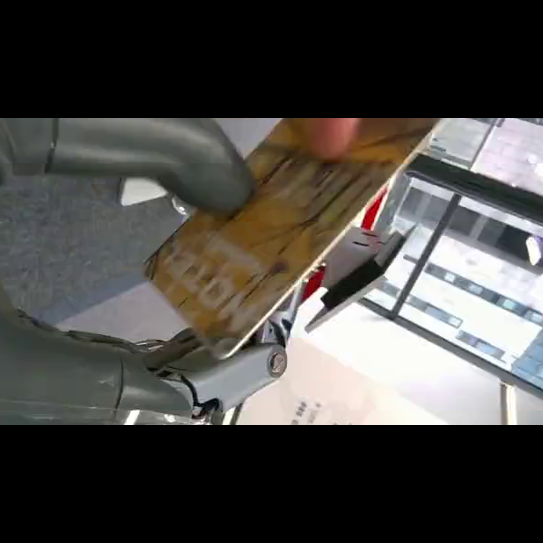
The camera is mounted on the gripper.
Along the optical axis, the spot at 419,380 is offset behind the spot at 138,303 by 3.6 ft.
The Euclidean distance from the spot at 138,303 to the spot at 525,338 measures 10.0 ft.
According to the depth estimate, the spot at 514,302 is 10.8 ft from the camera.
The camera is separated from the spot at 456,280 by 11.3 ft.
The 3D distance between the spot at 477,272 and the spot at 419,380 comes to 3.3 ft.
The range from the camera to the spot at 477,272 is 11.0 ft.
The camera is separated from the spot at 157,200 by 5.7 ft.
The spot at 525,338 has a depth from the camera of 10.9 ft.
